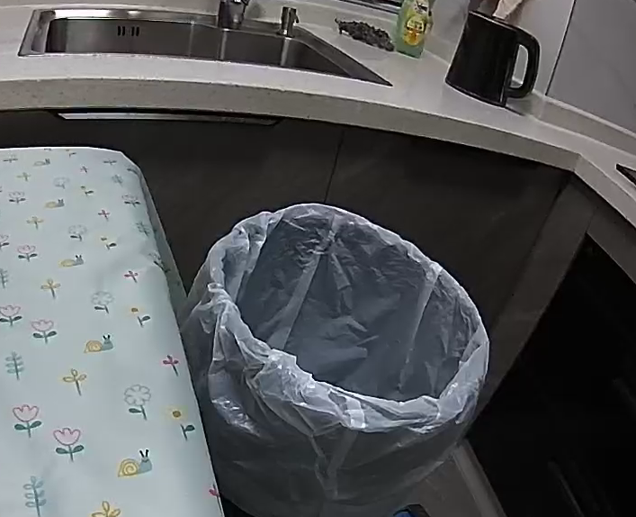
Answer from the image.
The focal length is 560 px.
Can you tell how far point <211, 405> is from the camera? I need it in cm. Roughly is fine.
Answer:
39 cm
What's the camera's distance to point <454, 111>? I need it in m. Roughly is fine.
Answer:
0.89 m
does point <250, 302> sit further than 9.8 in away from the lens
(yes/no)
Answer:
yes
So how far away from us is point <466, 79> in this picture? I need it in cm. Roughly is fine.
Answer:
105 cm
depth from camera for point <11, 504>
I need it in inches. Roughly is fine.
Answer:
9 in
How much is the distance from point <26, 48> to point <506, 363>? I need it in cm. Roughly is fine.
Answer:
111 cm
